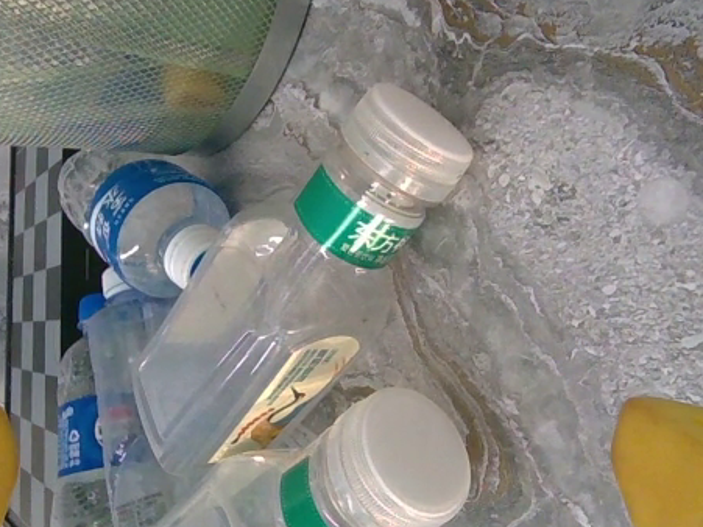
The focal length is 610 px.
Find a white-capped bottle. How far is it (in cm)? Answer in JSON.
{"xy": [287, 295], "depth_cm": 20.0}
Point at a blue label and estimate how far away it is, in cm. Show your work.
Pixel: (80, 438)
Edge pixels: (80, 398), (80, 471)
Apparent size = 471 - 398 = 73 px
Real size ~ 4.0 cm
Depth = focal length * real size / apparent size = 610 * 4.0 / 73 = 33.4 cm
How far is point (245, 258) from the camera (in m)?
0.217
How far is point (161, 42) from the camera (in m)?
0.251
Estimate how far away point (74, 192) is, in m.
0.349
